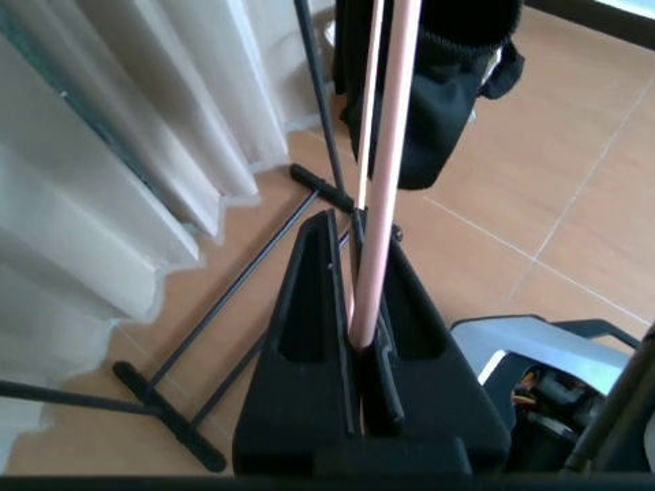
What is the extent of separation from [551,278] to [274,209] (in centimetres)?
78.7

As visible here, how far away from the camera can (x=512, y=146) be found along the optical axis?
1335 mm

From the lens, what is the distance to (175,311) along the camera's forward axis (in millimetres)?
1264

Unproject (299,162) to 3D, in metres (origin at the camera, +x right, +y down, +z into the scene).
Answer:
(-0.089, -0.262, 1.412)

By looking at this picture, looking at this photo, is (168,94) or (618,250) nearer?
(168,94)

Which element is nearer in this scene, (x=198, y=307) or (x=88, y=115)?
(x=88, y=115)

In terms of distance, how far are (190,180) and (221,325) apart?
1.321 ft

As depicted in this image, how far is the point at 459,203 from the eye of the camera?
4.189 feet

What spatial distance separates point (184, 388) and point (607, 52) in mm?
1621

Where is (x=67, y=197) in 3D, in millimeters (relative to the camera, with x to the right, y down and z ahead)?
(-555, -103, 925)

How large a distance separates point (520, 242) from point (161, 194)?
0.939 m

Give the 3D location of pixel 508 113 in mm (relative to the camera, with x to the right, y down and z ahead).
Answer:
(555, -405, 1386)

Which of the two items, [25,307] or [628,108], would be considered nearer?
[25,307]

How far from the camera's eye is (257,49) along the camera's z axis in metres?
1.115

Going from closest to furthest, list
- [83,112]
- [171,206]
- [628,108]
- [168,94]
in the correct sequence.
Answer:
1. [83,112]
2. [168,94]
3. [171,206]
4. [628,108]

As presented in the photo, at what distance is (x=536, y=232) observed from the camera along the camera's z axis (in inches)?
47.78

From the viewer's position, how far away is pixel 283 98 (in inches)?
52.77

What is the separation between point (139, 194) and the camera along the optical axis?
97.6 cm

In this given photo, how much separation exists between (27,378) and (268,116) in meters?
0.939

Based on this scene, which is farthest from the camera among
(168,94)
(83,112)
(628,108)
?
(628,108)

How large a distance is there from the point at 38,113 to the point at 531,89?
1.342 meters

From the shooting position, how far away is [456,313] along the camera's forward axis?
1145mm

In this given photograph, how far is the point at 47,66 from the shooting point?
2.307ft
